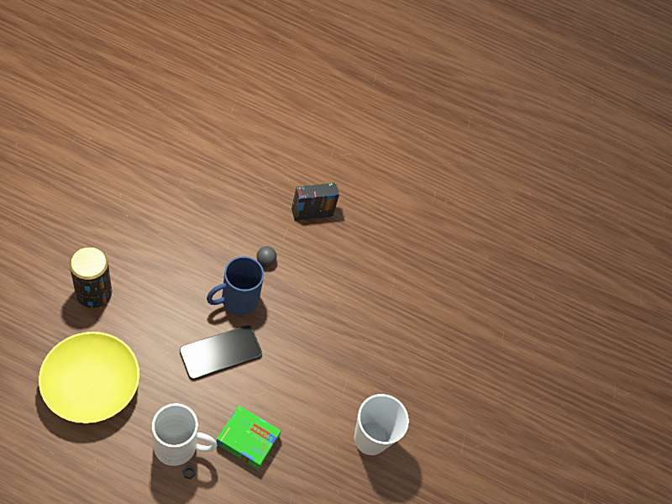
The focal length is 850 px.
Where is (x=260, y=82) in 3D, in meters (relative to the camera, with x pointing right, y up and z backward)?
(-0.170, 0.383, -1.924)

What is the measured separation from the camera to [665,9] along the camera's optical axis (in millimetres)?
2279

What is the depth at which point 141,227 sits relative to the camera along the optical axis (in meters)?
1.689

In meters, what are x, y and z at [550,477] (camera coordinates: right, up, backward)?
(0.396, -0.416, -1.569)

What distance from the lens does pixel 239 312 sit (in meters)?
1.618

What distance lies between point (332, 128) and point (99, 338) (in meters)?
0.701

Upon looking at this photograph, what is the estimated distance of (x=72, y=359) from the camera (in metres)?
1.521

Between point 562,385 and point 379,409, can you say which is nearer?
point 379,409

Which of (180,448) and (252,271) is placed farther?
(252,271)

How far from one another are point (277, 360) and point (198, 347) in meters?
0.149

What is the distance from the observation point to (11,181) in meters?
1.692

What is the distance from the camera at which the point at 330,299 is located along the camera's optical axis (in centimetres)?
167.8

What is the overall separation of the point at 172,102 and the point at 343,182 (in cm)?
41.3

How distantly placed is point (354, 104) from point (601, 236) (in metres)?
0.624

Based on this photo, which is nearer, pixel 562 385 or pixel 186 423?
pixel 186 423

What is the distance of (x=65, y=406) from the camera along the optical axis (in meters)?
1.474

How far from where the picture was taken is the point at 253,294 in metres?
1.568
